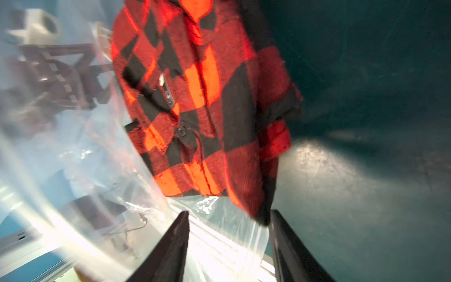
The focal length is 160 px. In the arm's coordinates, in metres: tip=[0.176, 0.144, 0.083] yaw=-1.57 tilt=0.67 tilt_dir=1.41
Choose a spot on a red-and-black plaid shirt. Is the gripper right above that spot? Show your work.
Red-and-black plaid shirt: pixel (207, 109)
Going straight down, the gripper lands at: (275, 168)
Error right in the image ≈ -0.058 m
Error up in the image ≈ 0.050 m
Image right, in the arm's axes = (cos(yaw), sin(yaw)) = (cos(-1.57), sin(-1.57)) = (0.001, -1.000)
Image up, in the arm's axes = (-sin(yaw), cos(yaw)) = (1.000, 0.001)
Move = error right × image right + error up × image up = -0.058 × (0.001, -1.000) + 0.050 × (1.000, 0.001) = (0.050, 0.058) m
Goal = tip + move = (0.176, 0.144) + (0.050, 0.058) = (0.226, 0.202) m
Distance to move = √(0.050² + 0.058²) = 0.077 m
Lined up (within 0.02 m)? 0.077 ≥ 0.02, so no
